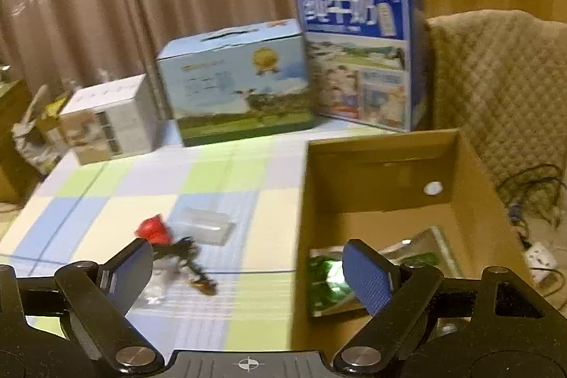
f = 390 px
breadth of the cardboard box at 236,81: 27.2 cm.
3D dist the cardboard box at 236,81 to the small white box at 107,121: 28.1 cm.
depth of the small white box at 107,121: 76.3 cm.
